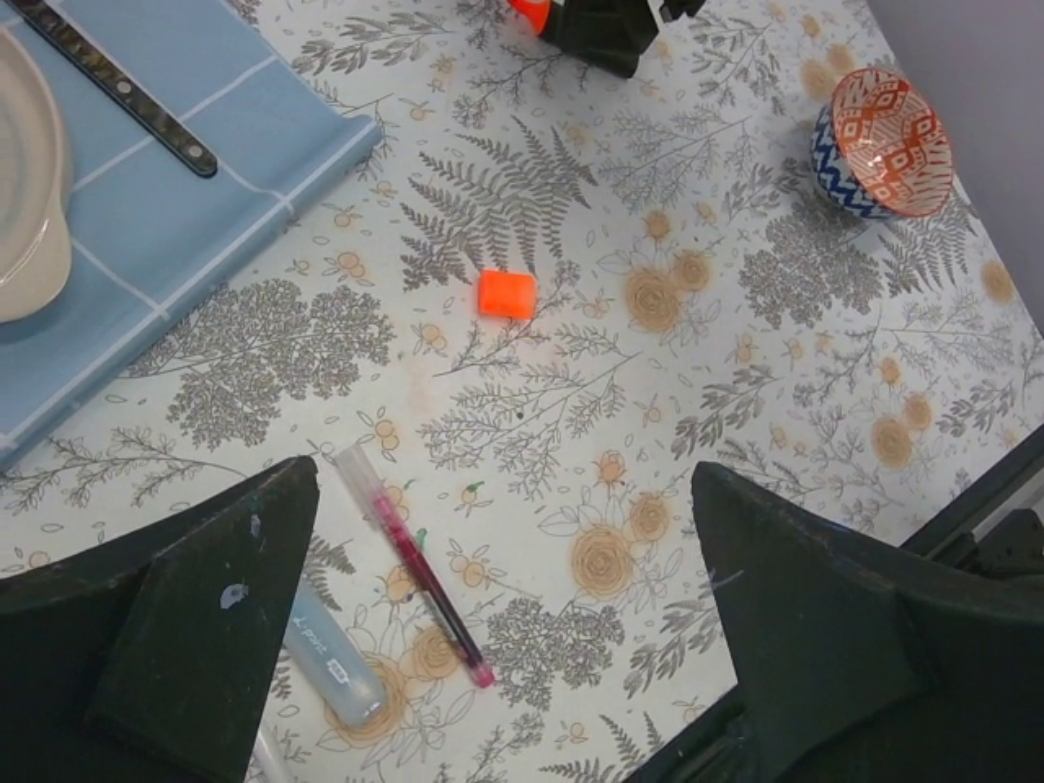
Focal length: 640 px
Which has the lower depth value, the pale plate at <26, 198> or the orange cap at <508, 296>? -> The pale plate
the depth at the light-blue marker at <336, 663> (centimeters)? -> 29.7 cm
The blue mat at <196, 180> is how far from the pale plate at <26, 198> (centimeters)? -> 7.5 cm
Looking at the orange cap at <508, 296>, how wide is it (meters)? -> 0.035 m
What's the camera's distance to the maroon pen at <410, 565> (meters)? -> 0.326 m
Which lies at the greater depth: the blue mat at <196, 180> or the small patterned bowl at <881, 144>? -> The small patterned bowl
